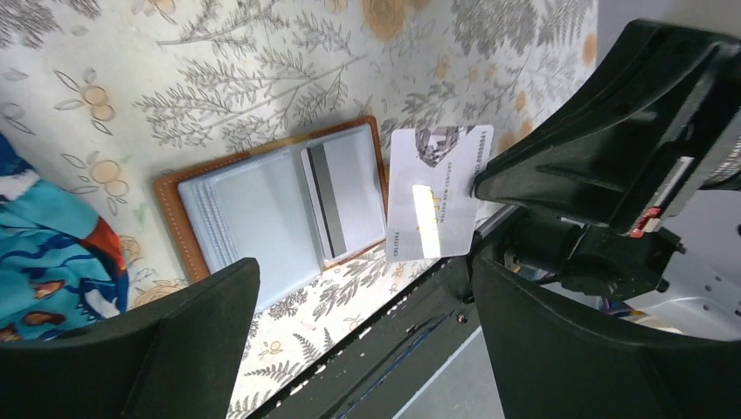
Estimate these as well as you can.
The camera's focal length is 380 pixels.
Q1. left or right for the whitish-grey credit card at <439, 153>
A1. Right.

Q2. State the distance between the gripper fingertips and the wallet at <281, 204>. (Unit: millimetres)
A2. Roughly 112 millimetres.

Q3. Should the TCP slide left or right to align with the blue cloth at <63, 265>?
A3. Left.

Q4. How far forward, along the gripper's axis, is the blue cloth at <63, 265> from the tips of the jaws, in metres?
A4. Roughly 0.008 metres.

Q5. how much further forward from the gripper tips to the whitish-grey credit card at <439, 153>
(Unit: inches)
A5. Roughly 2.7 inches.

